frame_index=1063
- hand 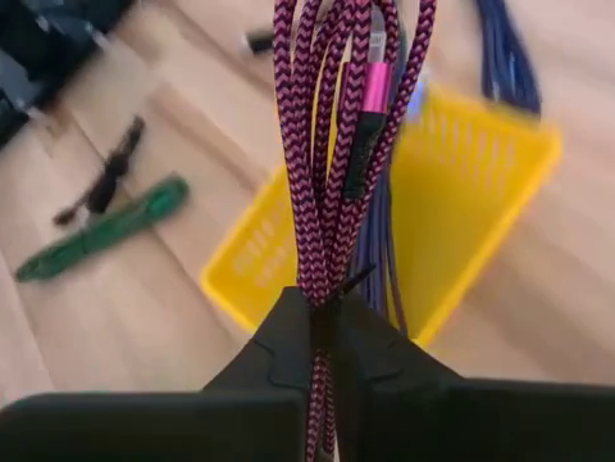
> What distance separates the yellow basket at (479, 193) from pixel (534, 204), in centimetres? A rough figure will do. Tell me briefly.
Roughly 3 cm.
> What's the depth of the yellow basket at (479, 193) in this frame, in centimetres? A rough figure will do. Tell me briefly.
24 cm or so.
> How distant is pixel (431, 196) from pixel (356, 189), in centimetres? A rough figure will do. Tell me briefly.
17 cm or so.
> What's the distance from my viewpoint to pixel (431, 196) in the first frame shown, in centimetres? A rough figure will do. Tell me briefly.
Estimated at 25 cm.
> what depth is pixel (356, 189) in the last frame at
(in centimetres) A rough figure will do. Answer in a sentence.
That's 9 cm.
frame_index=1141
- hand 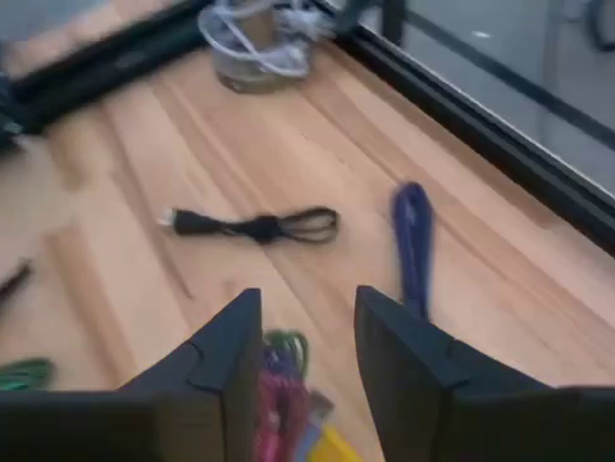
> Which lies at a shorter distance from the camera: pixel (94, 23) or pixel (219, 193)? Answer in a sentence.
Pixel (219, 193) is nearer.
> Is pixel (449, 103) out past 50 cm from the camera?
no
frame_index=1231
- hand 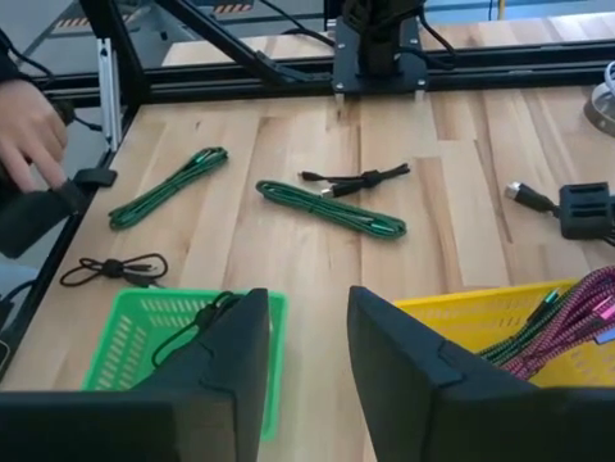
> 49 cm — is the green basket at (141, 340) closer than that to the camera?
yes
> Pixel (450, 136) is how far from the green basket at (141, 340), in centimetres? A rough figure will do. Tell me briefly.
About 42 cm.
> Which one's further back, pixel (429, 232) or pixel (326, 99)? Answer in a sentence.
Pixel (326, 99) is further away.
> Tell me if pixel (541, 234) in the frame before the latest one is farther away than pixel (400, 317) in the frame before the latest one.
yes
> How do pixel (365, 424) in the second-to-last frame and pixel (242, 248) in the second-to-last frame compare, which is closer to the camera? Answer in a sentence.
Pixel (365, 424) in the second-to-last frame sits closer.
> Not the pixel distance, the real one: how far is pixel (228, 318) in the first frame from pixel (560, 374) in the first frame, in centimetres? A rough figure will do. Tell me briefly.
~18 cm
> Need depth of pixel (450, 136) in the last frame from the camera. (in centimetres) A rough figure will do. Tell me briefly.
52 cm, roughly.
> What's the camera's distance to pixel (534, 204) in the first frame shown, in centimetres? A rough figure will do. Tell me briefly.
About 24 cm from the camera.
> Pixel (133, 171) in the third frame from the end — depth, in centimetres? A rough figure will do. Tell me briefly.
35 cm.
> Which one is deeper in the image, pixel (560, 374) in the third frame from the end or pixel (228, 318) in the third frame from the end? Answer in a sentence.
It would be pixel (228, 318) in the third frame from the end.
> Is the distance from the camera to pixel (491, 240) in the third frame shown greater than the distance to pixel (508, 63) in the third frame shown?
no
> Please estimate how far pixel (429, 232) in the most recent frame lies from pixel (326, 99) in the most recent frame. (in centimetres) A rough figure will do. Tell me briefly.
About 26 cm, straight-line.
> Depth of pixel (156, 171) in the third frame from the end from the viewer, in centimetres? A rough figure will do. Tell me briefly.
About 34 cm.
